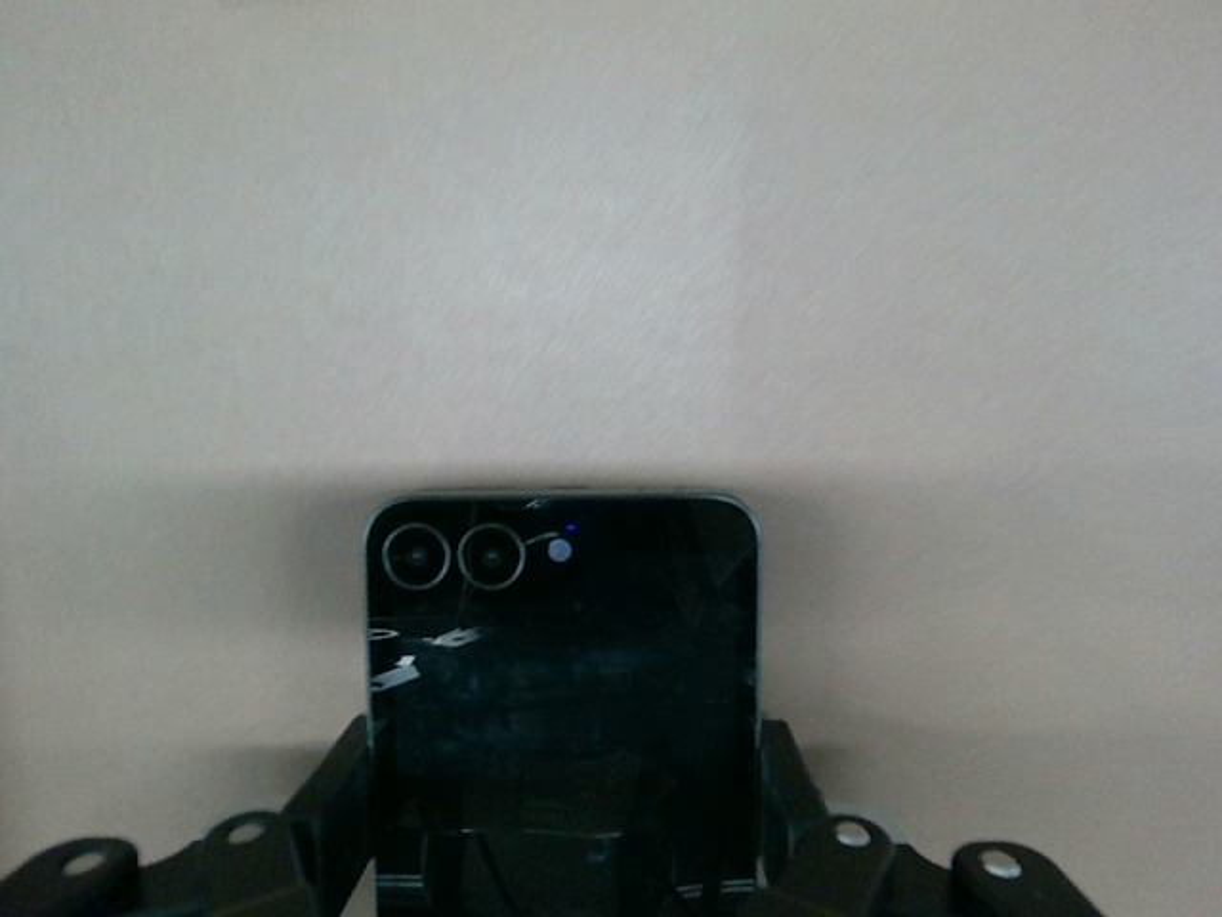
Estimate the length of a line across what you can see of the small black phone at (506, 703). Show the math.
Actual size: about 6.8 cm
Opposite edges: (371, 703), (758, 703)
Apparent size = 758 - 371 = 387 px
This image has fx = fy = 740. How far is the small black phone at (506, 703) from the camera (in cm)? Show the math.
Distance = focal length * actual size / apparent size = 740 * 6.8 / 387 = 13.0 cm
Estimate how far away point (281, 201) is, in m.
0.140
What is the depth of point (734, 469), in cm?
14.8
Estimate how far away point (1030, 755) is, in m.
0.155
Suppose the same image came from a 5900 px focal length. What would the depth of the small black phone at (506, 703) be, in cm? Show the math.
Distance = focal length * actual size / apparent size = 5900 * 6.8 / 387 = 103.7 cm
